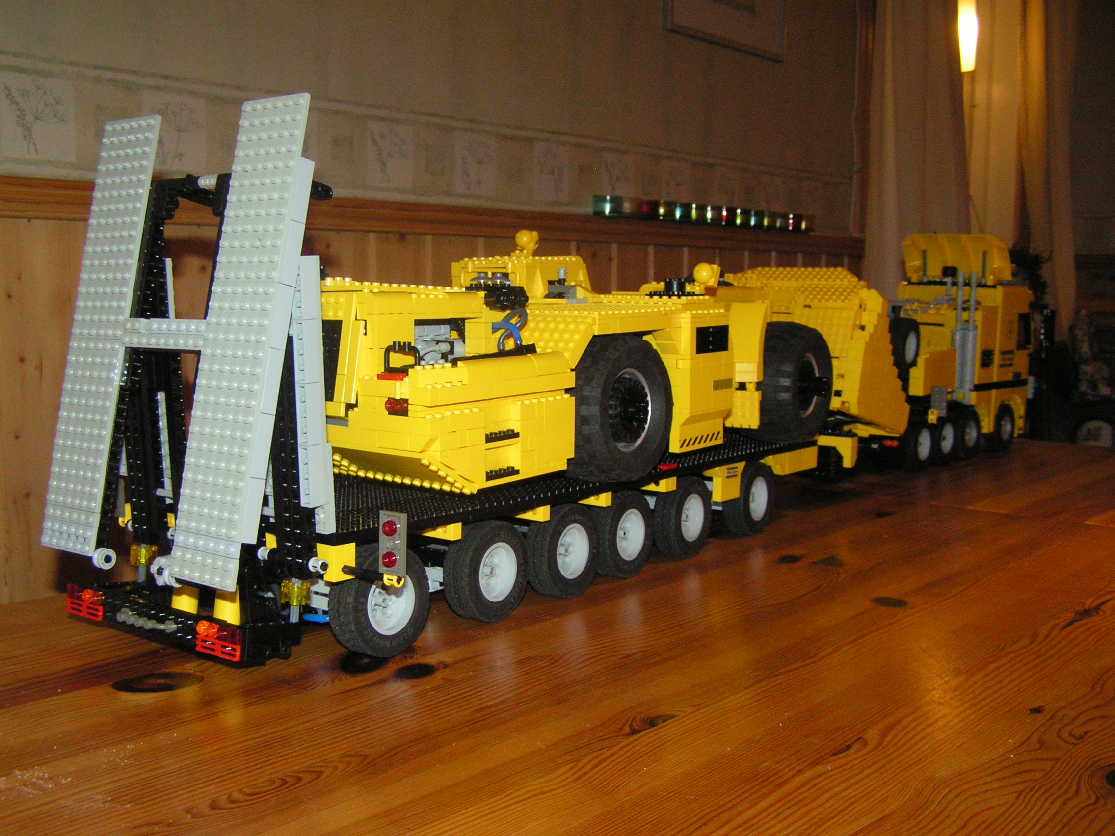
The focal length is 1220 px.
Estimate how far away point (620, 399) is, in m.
0.811
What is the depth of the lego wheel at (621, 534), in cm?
87.6
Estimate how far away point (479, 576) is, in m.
0.746
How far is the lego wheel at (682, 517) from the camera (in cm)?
94.7
